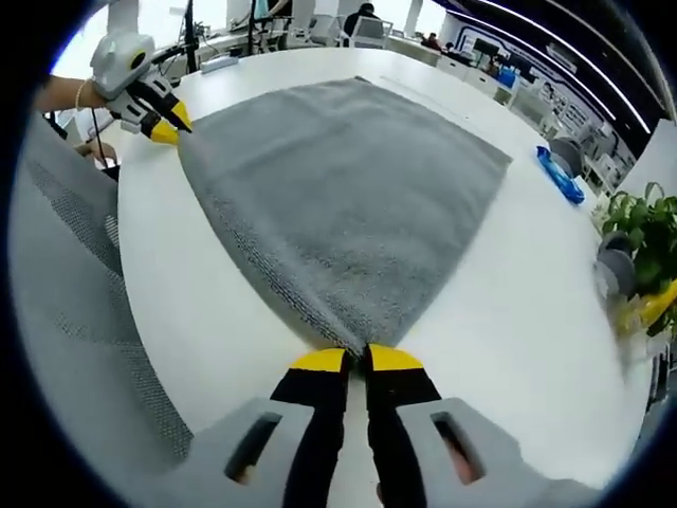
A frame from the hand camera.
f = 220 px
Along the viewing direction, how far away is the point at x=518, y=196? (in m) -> 0.248 m
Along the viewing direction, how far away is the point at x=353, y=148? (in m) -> 0.212 m
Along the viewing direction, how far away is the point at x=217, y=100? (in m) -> 0.263 m
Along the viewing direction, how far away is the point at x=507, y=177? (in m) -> 0.268 m
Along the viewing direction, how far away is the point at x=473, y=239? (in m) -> 0.182 m
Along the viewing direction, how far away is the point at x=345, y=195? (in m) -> 0.175 m
